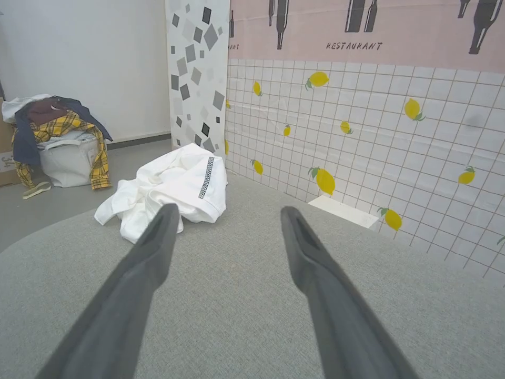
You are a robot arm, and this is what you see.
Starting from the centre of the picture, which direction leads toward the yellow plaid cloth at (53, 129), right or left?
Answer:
left
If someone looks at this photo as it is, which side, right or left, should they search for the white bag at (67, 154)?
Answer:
left
